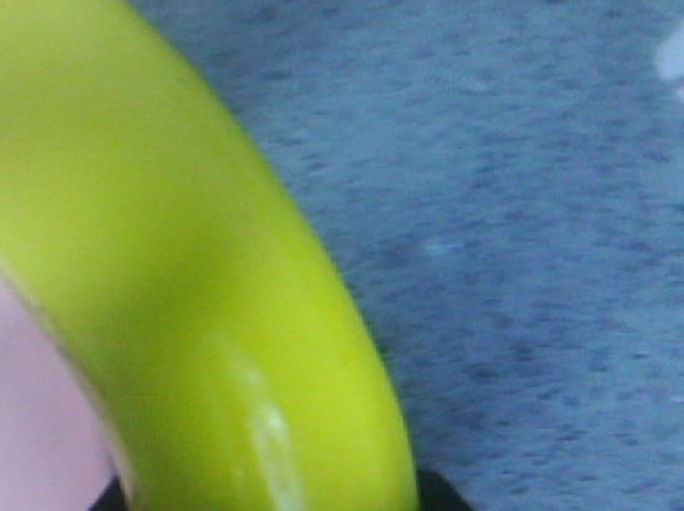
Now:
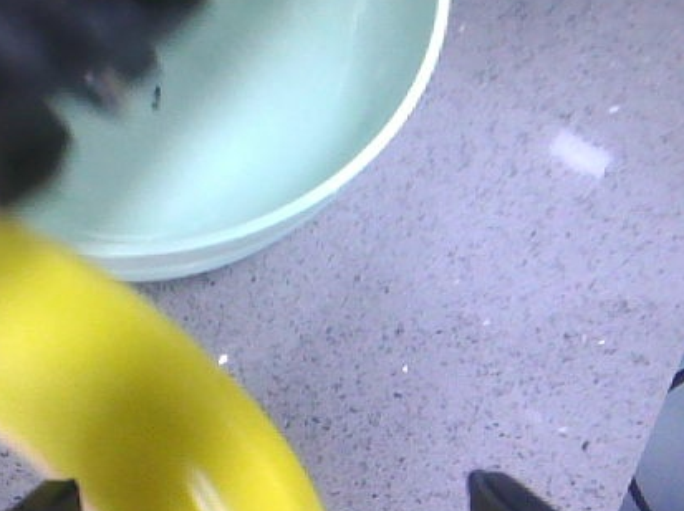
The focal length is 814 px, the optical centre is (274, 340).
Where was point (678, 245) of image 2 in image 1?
out of view
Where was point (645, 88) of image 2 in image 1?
out of view
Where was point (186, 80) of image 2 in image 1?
out of view
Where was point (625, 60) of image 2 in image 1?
out of view
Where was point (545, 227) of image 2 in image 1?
out of view
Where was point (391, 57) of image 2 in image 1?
out of view
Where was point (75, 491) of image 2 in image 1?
on the gripper
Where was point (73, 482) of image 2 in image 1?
on the gripper
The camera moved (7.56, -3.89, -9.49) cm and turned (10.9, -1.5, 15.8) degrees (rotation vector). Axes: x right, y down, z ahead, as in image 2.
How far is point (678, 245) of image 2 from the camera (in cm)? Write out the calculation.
In image 1: out of view, so can't triangulate
Depth ~ 34.3 cm
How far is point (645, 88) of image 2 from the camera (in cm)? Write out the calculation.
In image 1: out of view, so can't triangulate
Depth ~ 36.3 cm
